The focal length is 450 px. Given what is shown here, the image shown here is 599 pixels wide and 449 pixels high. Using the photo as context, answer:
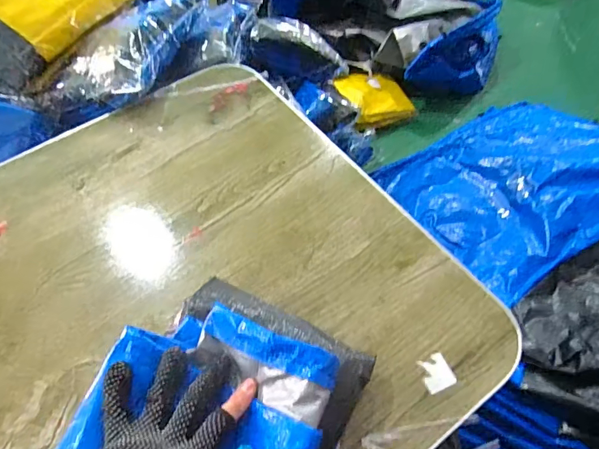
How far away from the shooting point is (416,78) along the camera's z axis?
1.231m

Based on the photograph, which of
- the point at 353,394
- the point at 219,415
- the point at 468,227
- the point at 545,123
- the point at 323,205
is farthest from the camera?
the point at 545,123

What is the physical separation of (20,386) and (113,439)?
6.71 inches

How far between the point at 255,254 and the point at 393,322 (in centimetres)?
17.5

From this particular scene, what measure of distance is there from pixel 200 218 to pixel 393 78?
35.97 inches

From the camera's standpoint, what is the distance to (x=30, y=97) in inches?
27.31

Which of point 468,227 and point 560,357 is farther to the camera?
point 468,227

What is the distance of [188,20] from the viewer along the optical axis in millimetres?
745

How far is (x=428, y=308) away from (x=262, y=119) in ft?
1.145

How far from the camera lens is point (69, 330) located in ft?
1.579

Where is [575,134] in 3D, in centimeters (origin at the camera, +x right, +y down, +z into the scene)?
(64.7, -21.1, 102.5)

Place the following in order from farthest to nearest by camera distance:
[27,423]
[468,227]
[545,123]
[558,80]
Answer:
[558,80], [545,123], [468,227], [27,423]

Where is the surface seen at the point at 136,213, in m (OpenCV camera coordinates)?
(-0.200, -0.013, 0.562)

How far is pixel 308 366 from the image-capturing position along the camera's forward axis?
0.352m

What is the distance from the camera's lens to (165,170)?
1.974 ft

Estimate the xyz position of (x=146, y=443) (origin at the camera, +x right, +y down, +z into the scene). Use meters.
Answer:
(-0.117, 0.169, 0.343)

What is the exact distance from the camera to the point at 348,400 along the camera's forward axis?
1.279 feet

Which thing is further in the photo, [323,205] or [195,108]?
[195,108]

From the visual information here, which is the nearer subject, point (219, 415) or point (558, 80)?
point (219, 415)

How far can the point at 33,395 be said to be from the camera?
44.6 cm

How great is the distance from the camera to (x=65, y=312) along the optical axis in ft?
1.616

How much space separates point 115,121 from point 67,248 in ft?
0.708

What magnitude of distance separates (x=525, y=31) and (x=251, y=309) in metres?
1.431
